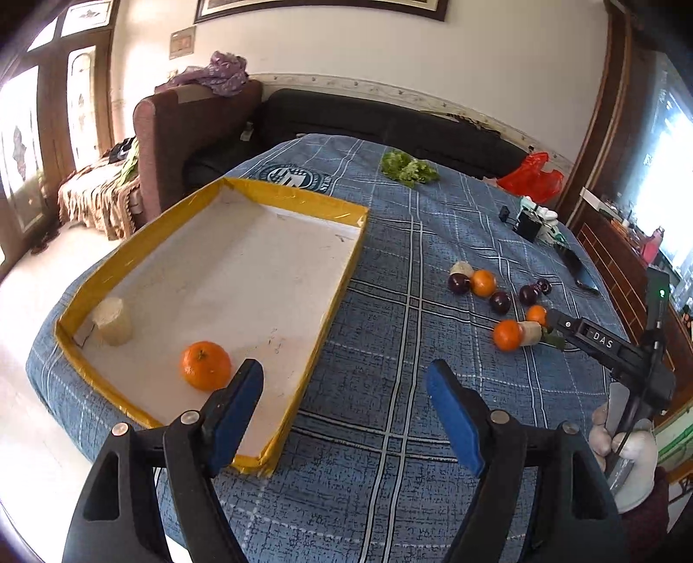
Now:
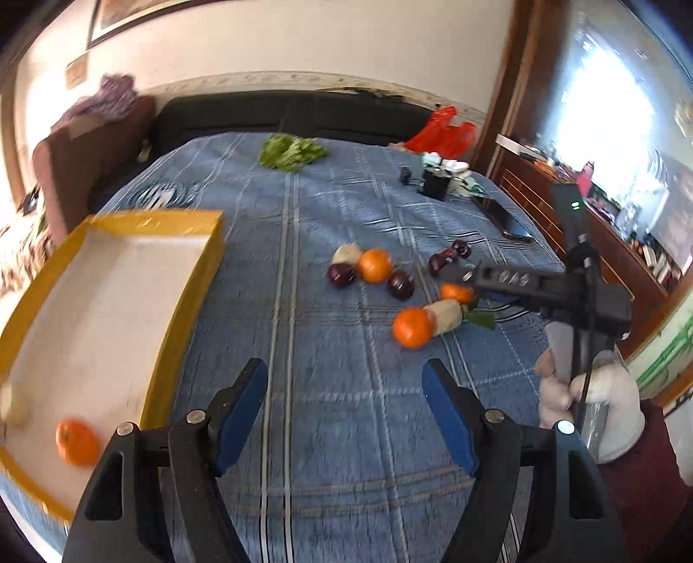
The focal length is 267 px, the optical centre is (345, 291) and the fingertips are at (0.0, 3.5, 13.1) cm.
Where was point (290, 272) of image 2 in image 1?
[417, 272]
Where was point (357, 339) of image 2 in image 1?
[467, 335]
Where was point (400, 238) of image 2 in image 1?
[499, 266]
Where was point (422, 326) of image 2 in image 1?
[515, 335]
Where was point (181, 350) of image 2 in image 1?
[334, 313]
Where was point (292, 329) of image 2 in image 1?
[420, 315]
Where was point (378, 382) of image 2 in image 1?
[479, 369]
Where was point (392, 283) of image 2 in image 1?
[494, 299]
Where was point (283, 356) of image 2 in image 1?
[413, 334]
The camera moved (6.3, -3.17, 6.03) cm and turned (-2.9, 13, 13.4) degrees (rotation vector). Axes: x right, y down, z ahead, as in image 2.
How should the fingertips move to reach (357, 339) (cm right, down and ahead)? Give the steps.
Same point in image 1: (467, 335)
Lens distortion: too large to triangulate
Estimated depth ≈ 22.2 cm
Right of the camera = (x - centre x) × depth / focal length = (357 - 345) × 22.2 / 267 = 1.0 cm
Down from the camera = (y - centre y) × depth / focal length = (339 - 291) × 22.2 / 267 = 4.0 cm
Offset = (right, down, depth) - fingertips = (1.0, 4.0, 22.2) - (0.0, 3.5, 13.1) = (1.0, 0.5, 9.1) cm
Would the fingertips close on that exact spot? no
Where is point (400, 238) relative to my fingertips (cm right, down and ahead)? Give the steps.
Same point in image 1: (499, 266)
Lens distortion: too large to triangulate
Estimated depth ≈ 34.2 cm
Right of the camera ≈ 7.2 cm
Down from the camera ≈ -7.0 cm
Offset = (right, down, depth) - fingertips = (7.2, -7.0, 34.2) - (0.0, 3.5, 13.1) = (7.2, -10.5, 21.1) cm
Would the fingertips close on that exact spot? no
